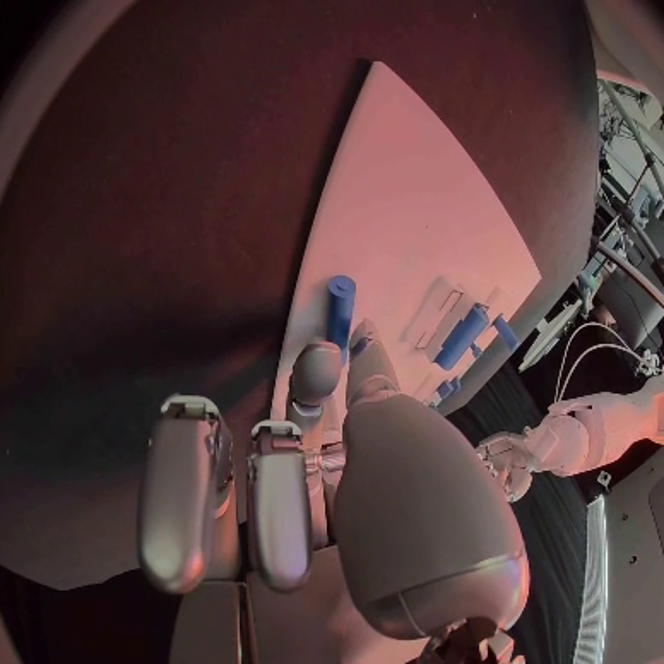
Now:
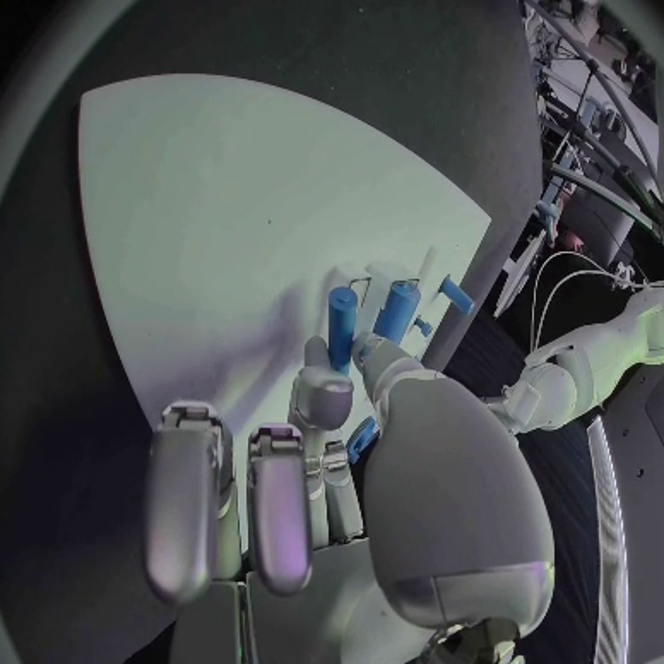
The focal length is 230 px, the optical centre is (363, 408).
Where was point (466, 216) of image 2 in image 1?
[524, 269]
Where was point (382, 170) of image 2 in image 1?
[487, 218]
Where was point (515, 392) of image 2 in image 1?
[536, 433]
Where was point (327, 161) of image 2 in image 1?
[464, 201]
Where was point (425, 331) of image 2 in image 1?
[475, 353]
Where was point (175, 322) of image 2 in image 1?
[347, 257]
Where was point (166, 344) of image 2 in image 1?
[333, 270]
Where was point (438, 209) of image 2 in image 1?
[509, 258]
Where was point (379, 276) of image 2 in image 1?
[465, 292]
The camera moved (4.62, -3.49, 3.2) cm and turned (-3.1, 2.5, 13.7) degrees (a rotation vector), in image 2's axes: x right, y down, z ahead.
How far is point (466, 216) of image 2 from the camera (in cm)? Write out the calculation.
Same point in image 1: (524, 269)
Lens distortion: too large to triangulate
Estimated depth ≈ 20.1 cm
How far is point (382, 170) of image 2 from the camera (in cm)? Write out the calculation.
Same point in image 1: (487, 218)
Lens distortion: too large to triangulate
Estimated depth ≈ 9.9 cm
